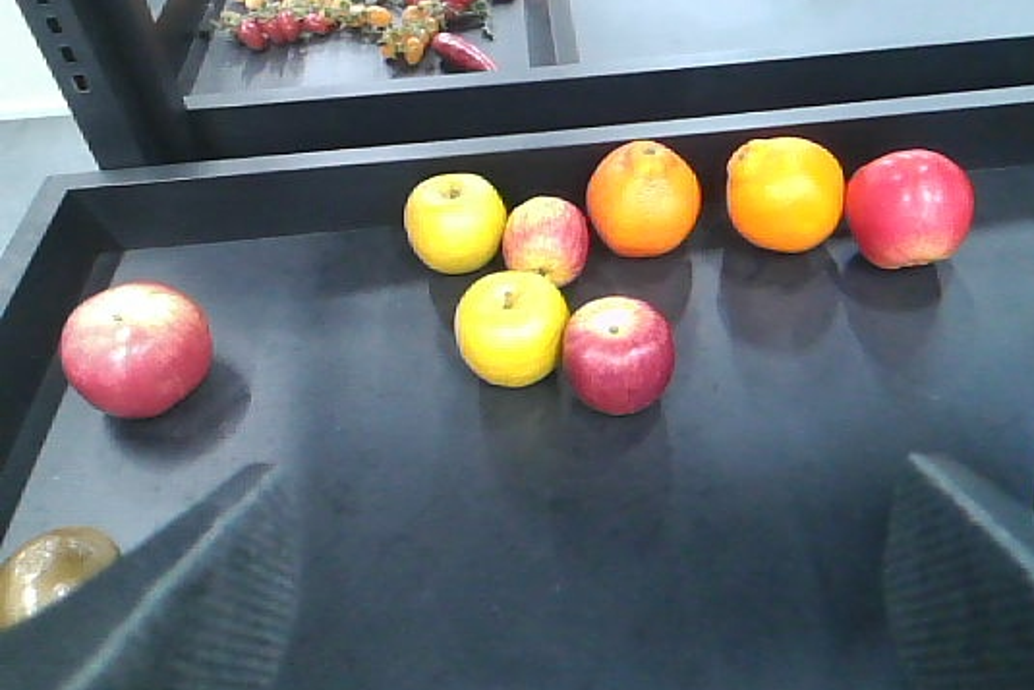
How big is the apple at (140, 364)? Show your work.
Actual size ≈ 9.1 cm
Edge pixels: (120, 285), (153, 416)
Size in the image = √((153 − 120)² + (416 − 285)²) = 135 px
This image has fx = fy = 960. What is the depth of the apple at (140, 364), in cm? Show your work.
Depth = focal length × actual size ÷ size in the image = 960 × 9.1 ÷ 135 = 64.7 cm
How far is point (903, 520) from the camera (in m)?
0.117
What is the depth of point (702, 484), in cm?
61.6
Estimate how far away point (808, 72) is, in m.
0.884
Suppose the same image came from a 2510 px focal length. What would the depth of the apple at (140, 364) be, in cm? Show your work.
Depth = focal length × actual size ÷ size in the image = 2510 × 9.1 ÷ 135 = 169.2 cm
